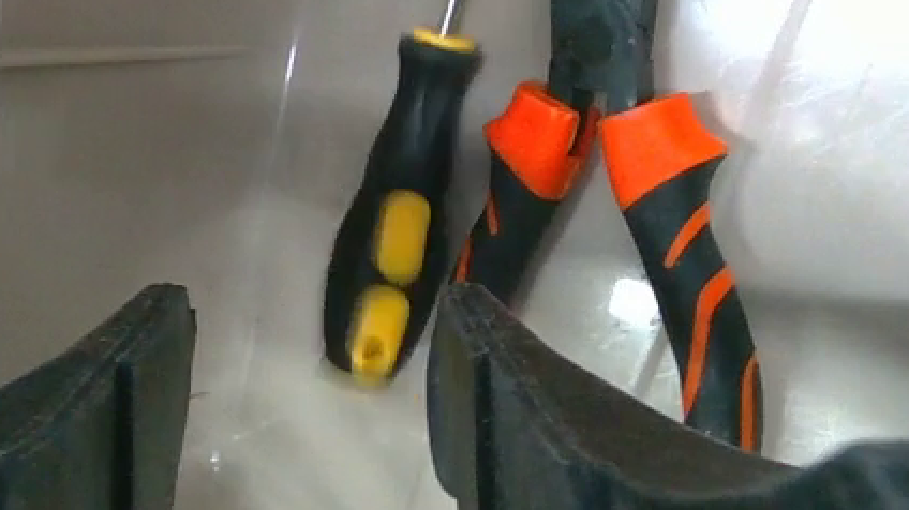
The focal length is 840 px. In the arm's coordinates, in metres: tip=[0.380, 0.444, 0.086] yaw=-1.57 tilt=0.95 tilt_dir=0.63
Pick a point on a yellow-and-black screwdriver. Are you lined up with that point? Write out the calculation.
Yellow-and-black screwdriver: pixel (391, 253)
Going straight down, the gripper lands at: (457, 256)
Gap right in the image ≈ -0.015 m
Gap up in the image ≈ 0.000 m
Image right, in the arm's axes = (cos(yaw), sin(yaw)) = (cos(-1.57), sin(-1.57)) = (0.001, -1.000)
Image up, in the arm's axes = (-sin(yaw), cos(yaw)) = (1.000, 0.001)
Move = gap right × image right + gap up × image up = -0.015 × (0.001, -1.000) + 0.000 × (1.000, 0.001) = (0.000, 0.015) m
Goal = tip + move = (0.380, 0.444) + (0.000, 0.015) = (0.380, 0.459) m
Length of the move = √(0.000² + 0.015²) = 0.015 m
Lined up (within 0.02 m)? 0.015 < 0.02, so yes
